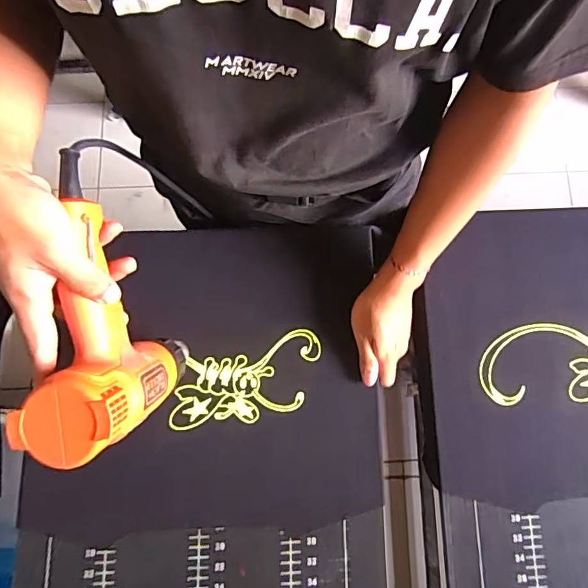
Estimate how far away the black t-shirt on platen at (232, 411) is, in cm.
53.5
